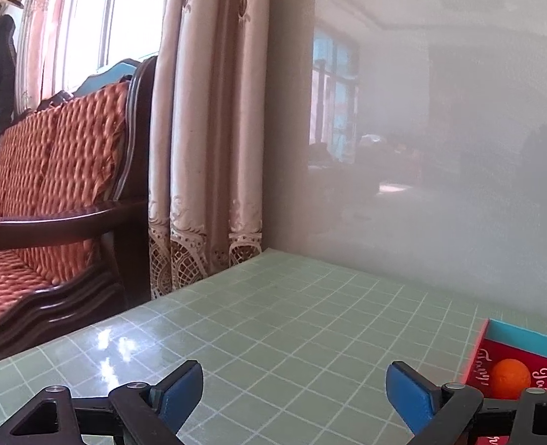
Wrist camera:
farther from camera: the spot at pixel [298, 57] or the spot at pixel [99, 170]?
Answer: the spot at pixel [99, 170]
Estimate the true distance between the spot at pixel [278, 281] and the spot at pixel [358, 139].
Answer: about 268 mm
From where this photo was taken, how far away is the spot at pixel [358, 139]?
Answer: about 587 mm
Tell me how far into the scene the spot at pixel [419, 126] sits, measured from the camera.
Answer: about 524 mm
